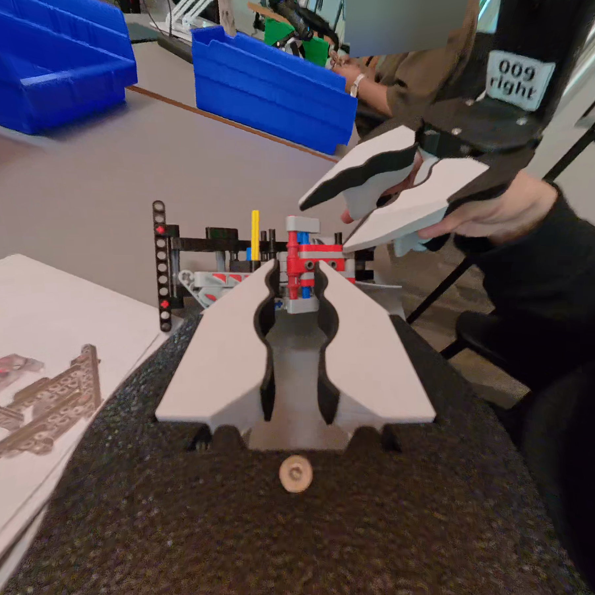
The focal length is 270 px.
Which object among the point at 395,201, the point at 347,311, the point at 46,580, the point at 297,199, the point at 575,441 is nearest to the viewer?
the point at 46,580

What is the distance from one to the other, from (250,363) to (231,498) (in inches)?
1.35

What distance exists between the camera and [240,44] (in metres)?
0.55

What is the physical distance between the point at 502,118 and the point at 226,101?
1.482 ft

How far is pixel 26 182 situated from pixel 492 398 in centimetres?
164.8

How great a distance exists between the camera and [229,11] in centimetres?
86.8

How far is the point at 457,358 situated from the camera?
1.37m

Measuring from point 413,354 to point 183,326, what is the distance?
7.5cm

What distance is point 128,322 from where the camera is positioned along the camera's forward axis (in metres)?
0.18

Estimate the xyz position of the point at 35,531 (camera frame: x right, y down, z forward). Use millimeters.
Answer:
(-111, 99, 115)

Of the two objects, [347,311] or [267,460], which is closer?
[267,460]

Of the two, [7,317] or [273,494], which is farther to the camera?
[7,317]

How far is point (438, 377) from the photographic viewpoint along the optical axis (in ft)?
0.24

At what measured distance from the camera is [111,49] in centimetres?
36.9

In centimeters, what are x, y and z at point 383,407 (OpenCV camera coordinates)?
(2.1, 2.7, 6.7)

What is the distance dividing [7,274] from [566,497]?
38.8 cm

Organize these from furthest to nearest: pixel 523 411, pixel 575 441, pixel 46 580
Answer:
pixel 523 411, pixel 575 441, pixel 46 580

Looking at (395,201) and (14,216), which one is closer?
(395,201)

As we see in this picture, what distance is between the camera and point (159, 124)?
0.39m

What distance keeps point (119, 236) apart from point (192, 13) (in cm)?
107.6

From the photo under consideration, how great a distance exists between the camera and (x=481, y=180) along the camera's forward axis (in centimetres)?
15.5

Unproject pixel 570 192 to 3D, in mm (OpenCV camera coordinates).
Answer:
(2139, -827, 2060)

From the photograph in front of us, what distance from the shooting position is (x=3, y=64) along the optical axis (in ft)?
0.76
